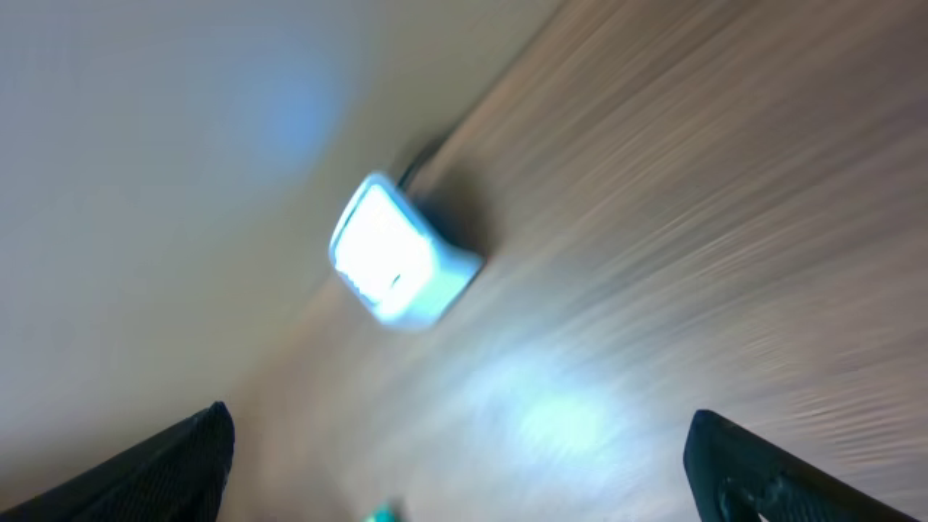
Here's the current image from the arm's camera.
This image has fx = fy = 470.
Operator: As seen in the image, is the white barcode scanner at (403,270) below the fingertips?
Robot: No.
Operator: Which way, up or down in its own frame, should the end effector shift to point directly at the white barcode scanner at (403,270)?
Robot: Move down.
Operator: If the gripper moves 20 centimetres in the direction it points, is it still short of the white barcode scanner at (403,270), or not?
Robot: yes
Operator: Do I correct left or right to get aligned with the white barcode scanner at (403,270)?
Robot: Pretty sure it's left.
